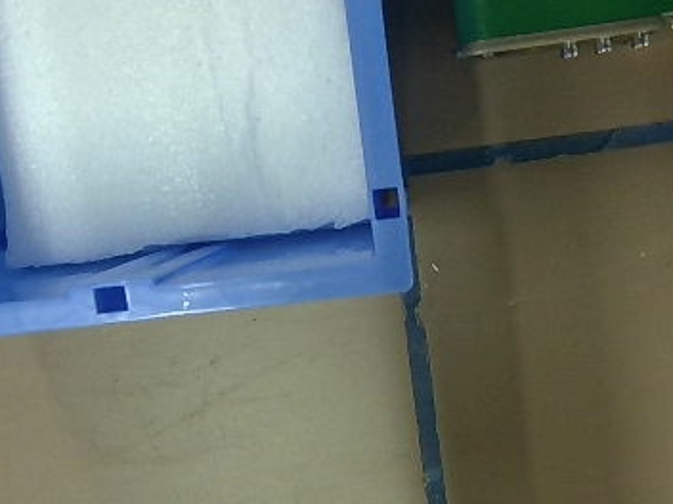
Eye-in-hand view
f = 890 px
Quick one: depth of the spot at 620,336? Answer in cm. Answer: 42.2 cm
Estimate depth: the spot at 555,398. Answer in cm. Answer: 42.7 cm
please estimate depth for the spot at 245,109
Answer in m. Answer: 0.393 m
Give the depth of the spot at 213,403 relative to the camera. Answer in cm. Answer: 43.7 cm
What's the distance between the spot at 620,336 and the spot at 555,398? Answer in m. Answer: 0.044 m
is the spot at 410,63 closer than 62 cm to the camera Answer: yep
